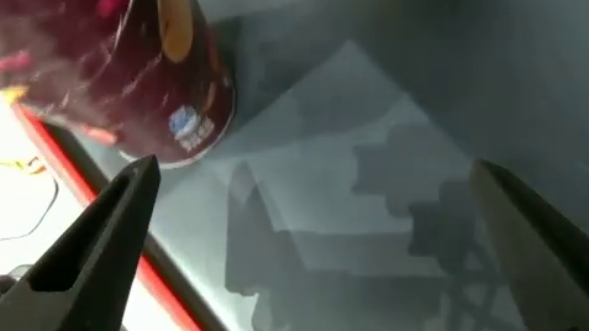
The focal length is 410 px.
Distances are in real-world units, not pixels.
| direct distance point <325, 155>–point <401, 59> | 6 cm |
| measured depth of point <441, 88> | 21 cm |
| point <401, 59> distance from lens | 21 cm |
